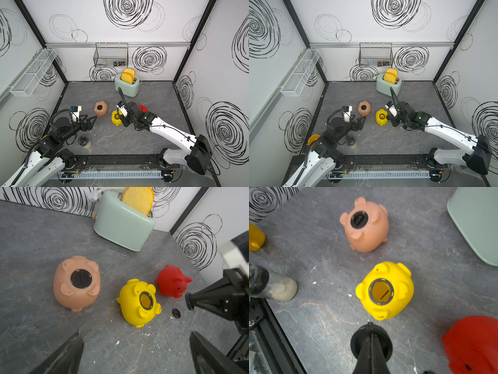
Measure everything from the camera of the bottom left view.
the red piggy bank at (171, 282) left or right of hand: right
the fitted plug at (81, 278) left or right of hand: left
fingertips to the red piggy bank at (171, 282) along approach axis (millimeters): 297
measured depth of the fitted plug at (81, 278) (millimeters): 263
